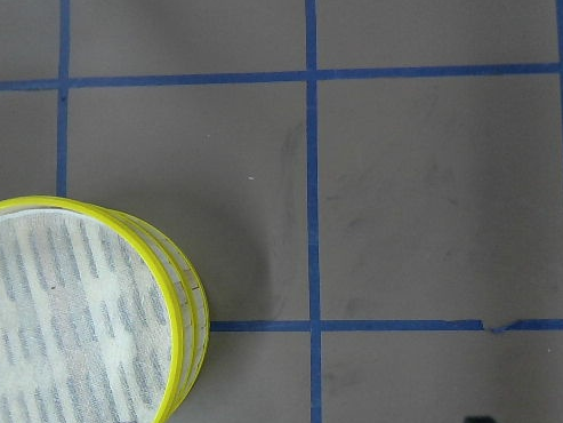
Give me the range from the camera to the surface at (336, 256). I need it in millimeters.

about 493mm

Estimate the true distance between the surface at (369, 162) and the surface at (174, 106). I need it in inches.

about 7.6in

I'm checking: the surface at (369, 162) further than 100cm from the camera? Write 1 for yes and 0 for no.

0

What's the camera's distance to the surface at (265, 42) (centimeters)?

about 51.1cm

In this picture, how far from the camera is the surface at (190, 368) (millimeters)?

about 412mm

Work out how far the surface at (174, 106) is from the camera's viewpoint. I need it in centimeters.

about 50.8cm

